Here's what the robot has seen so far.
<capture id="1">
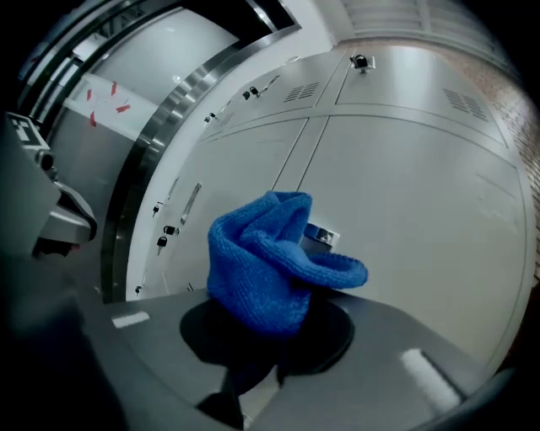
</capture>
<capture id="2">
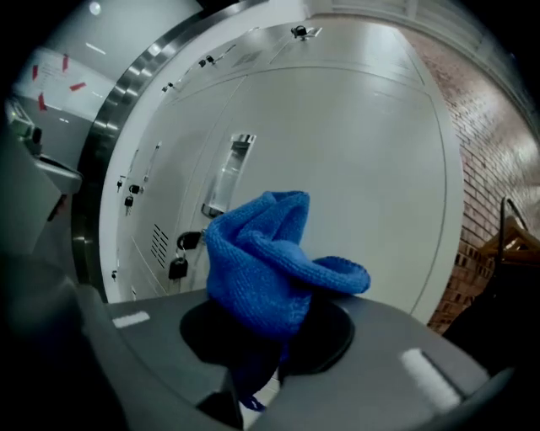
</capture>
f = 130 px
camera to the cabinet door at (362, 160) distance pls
0.090 meters
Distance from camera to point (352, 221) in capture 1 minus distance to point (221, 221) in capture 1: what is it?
0.024 meters
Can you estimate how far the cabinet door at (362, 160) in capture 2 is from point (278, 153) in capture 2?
0.079 meters
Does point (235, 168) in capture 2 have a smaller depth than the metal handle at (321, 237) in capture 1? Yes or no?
no
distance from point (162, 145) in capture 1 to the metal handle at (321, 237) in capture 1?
0.708 meters
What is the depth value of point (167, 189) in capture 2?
0.188 meters
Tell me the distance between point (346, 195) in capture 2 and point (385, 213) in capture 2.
0.035 meters
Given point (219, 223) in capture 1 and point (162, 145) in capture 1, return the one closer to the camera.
point (219, 223) in capture 1
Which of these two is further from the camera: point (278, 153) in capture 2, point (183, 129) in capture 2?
point (183, 129) in capture 2
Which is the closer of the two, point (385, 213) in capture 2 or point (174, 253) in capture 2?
point (385, 213) in capture 2
